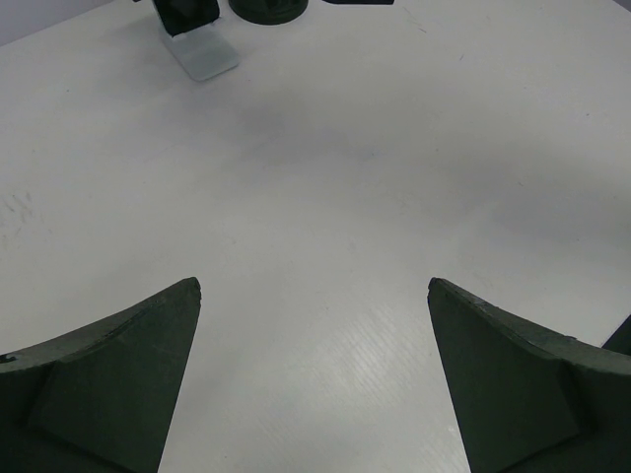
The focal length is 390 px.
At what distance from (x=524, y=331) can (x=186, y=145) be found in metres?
0.415

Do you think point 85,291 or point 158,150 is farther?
point 158,150

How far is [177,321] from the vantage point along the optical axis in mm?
126

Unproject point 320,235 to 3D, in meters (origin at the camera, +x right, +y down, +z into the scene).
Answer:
(0.003, -0.008, 0.397)

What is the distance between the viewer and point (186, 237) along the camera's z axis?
0.388 metres

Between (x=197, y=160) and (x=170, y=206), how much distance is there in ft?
0.205

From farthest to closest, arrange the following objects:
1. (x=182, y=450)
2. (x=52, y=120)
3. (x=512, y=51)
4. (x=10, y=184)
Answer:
(x=512, y=51), (x=52, y=120), (x=10, y=184), (x=182, y=450)

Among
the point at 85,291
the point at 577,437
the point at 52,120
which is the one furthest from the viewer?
the point at 52,120

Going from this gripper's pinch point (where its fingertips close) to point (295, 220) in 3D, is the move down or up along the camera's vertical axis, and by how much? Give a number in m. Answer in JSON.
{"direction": "up", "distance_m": 0.040}

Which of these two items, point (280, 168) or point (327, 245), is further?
point (280, 168)

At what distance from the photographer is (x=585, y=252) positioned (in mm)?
407

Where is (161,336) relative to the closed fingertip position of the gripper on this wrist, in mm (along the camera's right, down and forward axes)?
(-44, 10, -37)

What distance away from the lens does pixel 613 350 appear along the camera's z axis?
369mm

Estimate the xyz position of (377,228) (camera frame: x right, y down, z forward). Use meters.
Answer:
(0.061, -0.015, 0.404)

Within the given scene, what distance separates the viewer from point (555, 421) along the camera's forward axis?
0.069 m

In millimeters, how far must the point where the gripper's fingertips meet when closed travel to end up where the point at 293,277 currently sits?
230

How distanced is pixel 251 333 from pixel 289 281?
60 mm

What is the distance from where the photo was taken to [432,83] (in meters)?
0.490

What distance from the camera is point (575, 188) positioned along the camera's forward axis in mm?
439

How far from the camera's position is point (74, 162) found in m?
0.416

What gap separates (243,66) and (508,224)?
14.47 inches

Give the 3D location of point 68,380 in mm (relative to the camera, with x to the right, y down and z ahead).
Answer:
(-47, 26, 72)

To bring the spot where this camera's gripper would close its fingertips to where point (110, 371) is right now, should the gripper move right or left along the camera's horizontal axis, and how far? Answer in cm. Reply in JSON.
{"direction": "left", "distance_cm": 4.5}

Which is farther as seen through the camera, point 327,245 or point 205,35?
point 205,35

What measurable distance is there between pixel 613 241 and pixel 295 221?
13.57 inches

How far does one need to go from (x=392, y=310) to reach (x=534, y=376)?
0.298 metres

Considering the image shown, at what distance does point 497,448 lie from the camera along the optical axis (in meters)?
0.092
